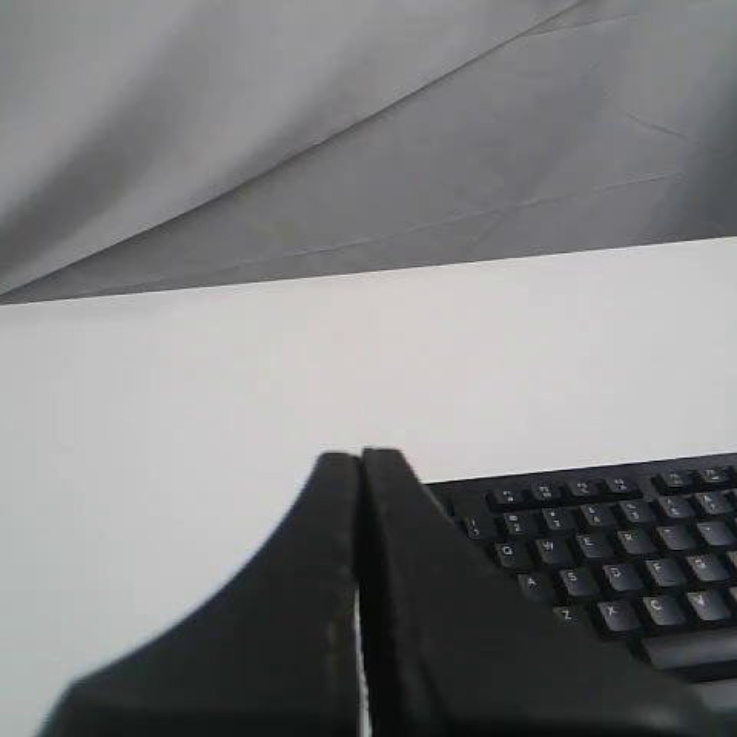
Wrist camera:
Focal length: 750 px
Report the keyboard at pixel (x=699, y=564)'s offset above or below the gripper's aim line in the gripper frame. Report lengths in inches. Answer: 5.5 down
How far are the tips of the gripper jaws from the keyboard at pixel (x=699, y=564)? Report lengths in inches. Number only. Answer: 10.7
